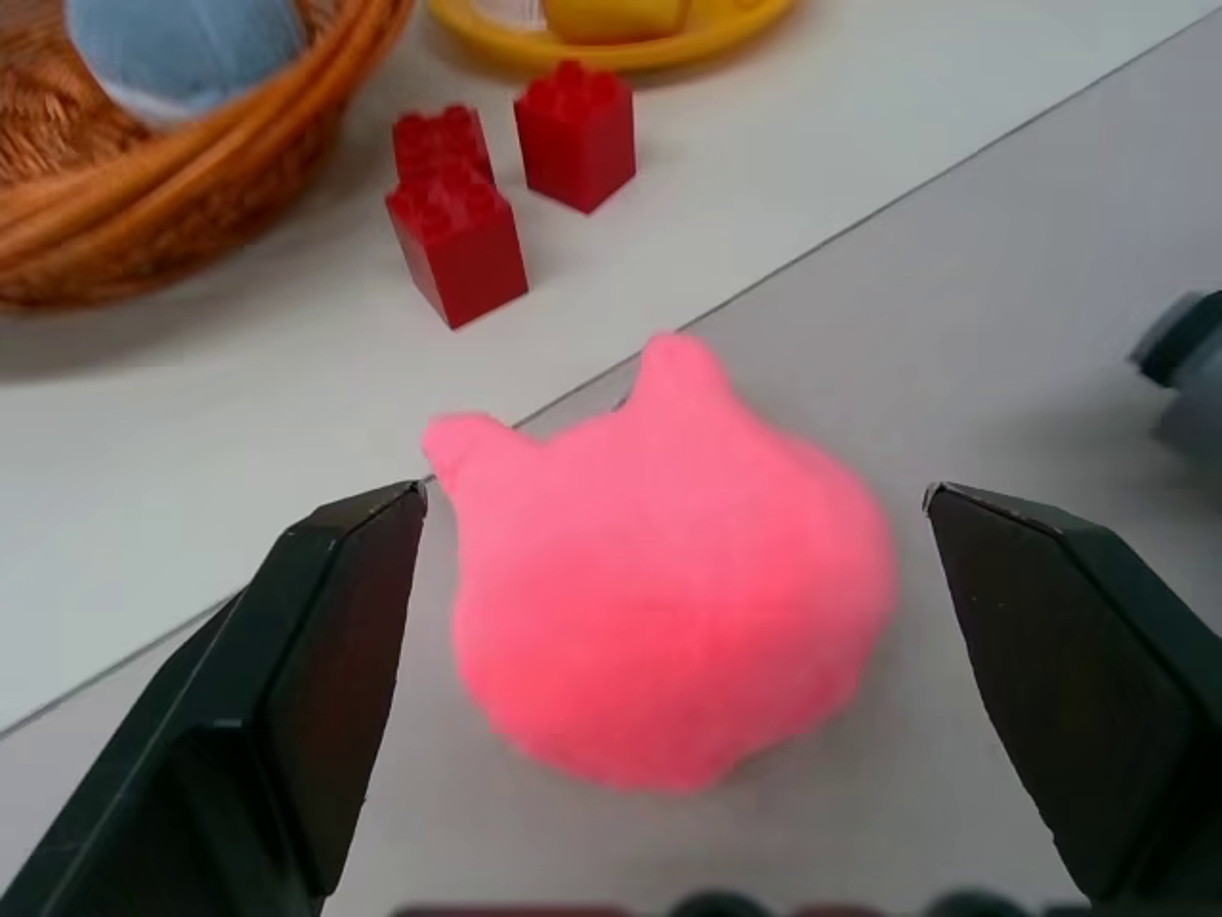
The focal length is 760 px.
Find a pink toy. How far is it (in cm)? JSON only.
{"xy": [669, 566], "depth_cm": 14.1}
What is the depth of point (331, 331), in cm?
25.1
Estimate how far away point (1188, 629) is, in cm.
6.5
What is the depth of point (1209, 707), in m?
0.06
